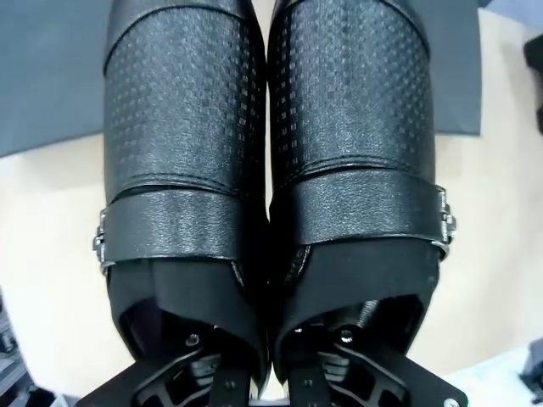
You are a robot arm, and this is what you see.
| the point at x=218, y=97 range from camera (centimetres) | 9.8 |
| sensor-to-point at x=306, y=40 distance (centimetres) | 10.0 |
| measured depth of the point at x=430, y=139 (centimetres) | 10.7 |
| measured depth of the point at x=433, y=370 (centimetres) | 39.3 |
| distance from camera to the point at x=90, y=142 (centimetres) | 33.7 |
| camera-to-point at x=305, y=218 distance (centimetres) | 9.8 |
